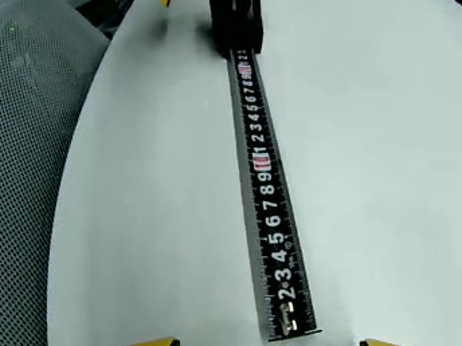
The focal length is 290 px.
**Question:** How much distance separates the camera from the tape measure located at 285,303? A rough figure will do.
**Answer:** The camera sees the tape measure located at 285,303 at a depth of 14 centimeters.

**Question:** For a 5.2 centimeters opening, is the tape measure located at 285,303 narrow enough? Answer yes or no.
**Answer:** yes

